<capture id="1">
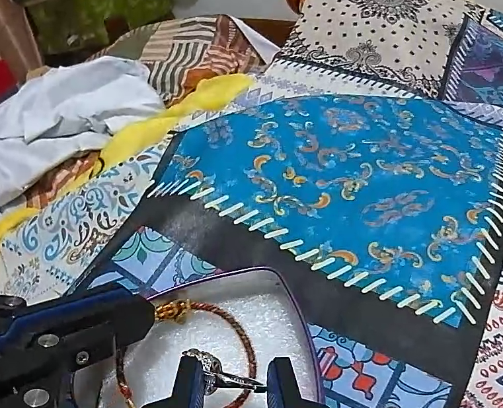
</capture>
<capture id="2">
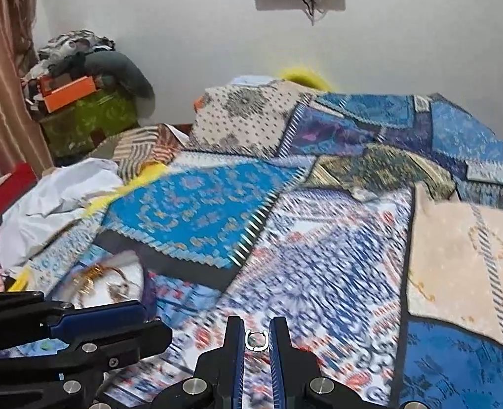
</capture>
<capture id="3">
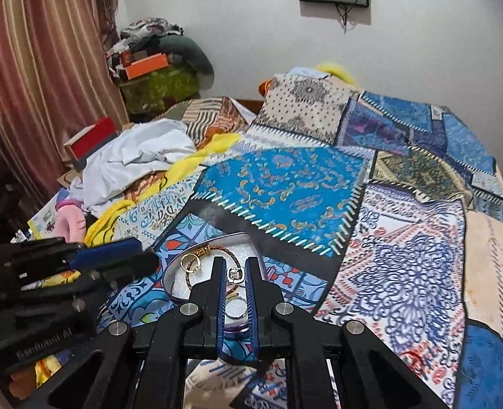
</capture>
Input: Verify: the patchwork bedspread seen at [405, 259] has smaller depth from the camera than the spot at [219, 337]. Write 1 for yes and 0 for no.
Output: 0
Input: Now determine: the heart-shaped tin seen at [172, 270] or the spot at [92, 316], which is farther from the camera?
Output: heart-shaped tin seen at [172, 270]
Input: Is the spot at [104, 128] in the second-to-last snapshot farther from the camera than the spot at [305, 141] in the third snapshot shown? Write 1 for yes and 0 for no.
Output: 1
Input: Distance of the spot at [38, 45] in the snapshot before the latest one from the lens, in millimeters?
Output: 1577
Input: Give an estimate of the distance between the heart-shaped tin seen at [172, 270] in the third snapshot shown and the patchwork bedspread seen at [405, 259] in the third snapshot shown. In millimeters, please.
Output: 231
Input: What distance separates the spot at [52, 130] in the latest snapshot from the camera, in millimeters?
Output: 1093
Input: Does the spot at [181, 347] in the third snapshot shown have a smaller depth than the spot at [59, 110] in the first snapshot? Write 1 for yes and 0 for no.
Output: 1
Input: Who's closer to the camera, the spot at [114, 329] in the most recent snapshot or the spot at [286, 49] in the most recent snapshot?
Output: spot at [114, 329] in the most recent snapshot
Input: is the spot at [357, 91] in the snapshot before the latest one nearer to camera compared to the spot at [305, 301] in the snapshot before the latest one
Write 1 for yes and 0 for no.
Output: 0
